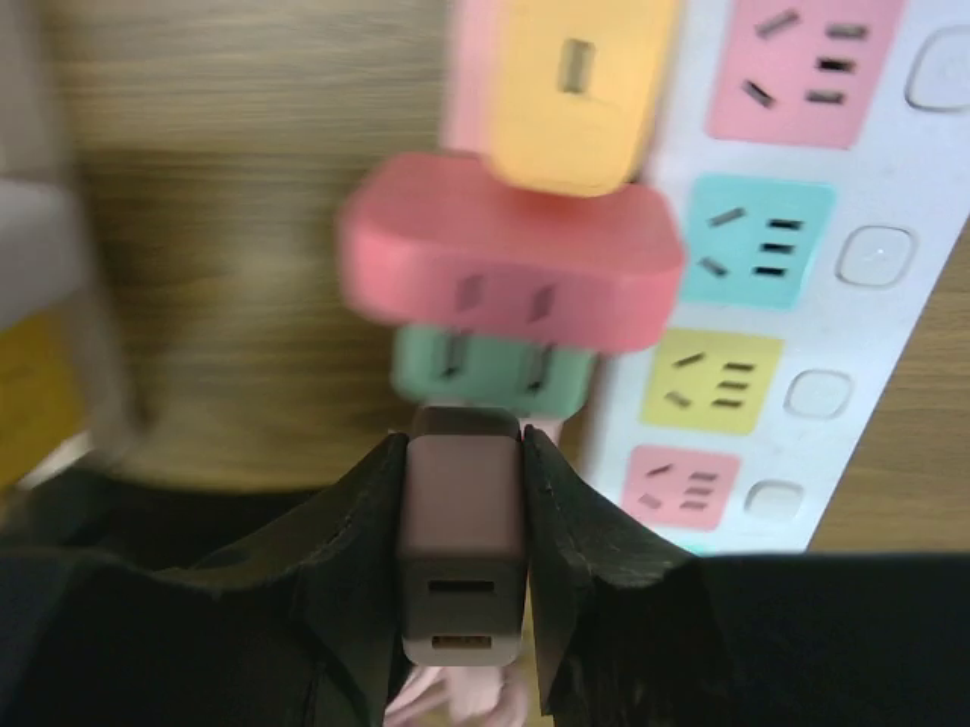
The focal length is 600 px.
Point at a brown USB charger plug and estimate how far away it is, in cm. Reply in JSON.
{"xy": [464, 546], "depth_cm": 10.7}
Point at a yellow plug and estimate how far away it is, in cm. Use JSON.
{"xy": [584, 84], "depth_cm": 10.2}
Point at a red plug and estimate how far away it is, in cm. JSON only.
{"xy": [508, 250], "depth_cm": 10.0}
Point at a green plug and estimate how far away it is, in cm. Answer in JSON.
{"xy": [485, 371], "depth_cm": 12.5}
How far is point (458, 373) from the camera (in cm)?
12.6
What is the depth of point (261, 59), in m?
0.164
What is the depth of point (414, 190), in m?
0.112
